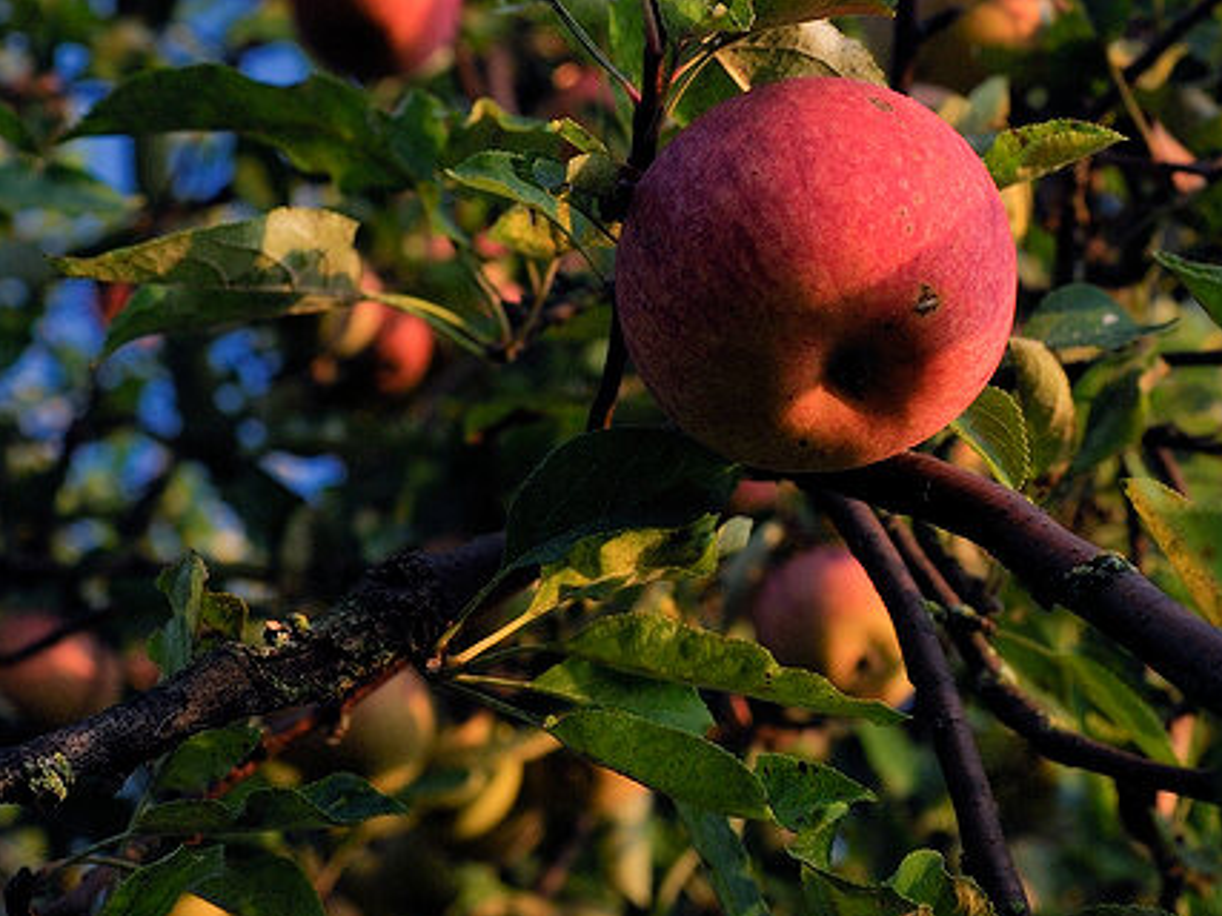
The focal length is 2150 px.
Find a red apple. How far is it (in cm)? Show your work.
Pixel: (817, 276)
Edge pixels: (628, 344), (1005, 207)
Size in the image = sqrt((1005 - 628)^2 + (344 - 207)^2) = 401 px
Actual size ≈ 7.8 cm
Depth = focal length * actual size / size in the image = 2150 * 7.8 / 401 = 41.8 cm
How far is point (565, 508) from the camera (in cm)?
44.0
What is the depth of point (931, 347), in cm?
42.5
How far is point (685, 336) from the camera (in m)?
0.418
